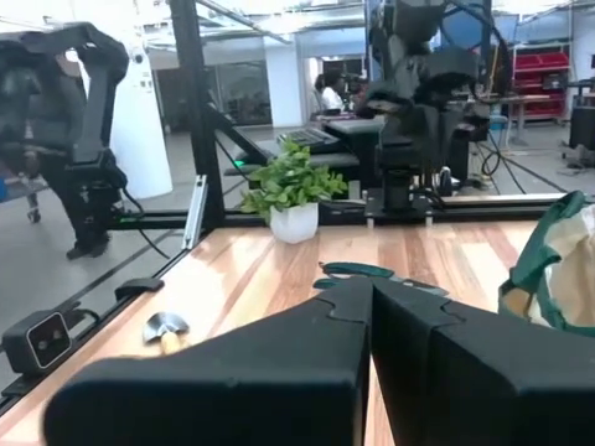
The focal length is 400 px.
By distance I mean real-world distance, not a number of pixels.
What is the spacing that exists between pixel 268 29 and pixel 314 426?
4.678m

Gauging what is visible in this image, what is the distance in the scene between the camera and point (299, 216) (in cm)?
68.1

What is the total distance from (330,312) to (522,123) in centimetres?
519.4

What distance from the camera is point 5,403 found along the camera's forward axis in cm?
38.2

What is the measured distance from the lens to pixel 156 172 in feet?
12.700

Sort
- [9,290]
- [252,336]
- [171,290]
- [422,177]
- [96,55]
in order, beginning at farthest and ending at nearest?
[9,290], [96,55], [422,177], [171,290], [252,336]

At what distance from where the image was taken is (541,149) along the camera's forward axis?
14.473 ft

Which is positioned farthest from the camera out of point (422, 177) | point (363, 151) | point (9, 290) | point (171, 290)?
point (9, 290)

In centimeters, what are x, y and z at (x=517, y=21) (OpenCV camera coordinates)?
(241.8, -221.4, 421.1)

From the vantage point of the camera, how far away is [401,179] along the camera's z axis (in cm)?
73.8

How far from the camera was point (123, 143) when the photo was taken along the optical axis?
3.739 m

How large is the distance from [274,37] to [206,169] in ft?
12.757

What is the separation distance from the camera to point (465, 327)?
0.060 metres

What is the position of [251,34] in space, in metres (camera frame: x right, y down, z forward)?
(-0.472, -1.962, 4.232)

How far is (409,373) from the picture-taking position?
71 mm

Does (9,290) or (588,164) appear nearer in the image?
(9,290)

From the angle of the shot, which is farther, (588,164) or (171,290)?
(588,164)

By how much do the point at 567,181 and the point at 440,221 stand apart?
3768 millimetres

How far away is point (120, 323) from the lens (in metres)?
0.500

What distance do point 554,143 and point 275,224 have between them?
481.3cm

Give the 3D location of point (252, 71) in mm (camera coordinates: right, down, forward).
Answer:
(-464, -1593, 4283)

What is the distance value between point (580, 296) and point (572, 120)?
4880 mm

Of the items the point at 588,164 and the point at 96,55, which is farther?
the point at 588,164
